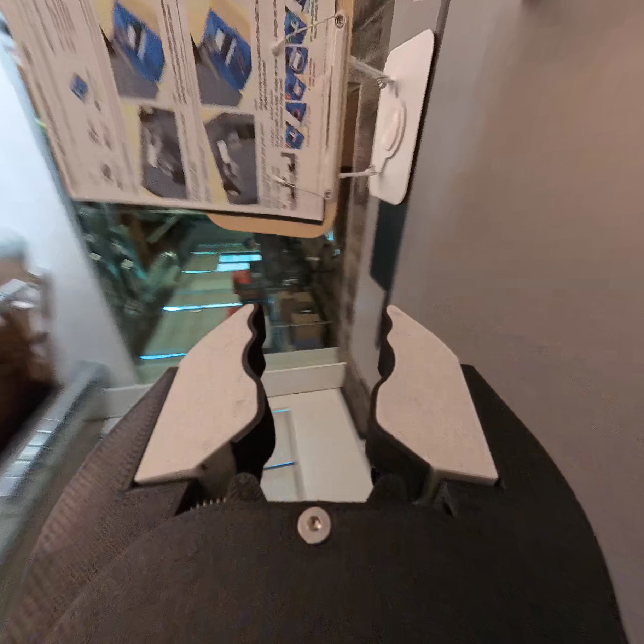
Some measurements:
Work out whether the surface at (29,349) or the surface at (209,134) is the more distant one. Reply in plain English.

The surface at (29,349).

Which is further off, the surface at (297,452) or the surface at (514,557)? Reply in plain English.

I think the surface at (297,452).

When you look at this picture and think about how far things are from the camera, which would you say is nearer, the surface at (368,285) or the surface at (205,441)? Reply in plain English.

The surface at (205,441) is closer to the camera.

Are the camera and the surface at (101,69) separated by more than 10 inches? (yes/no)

Yes.

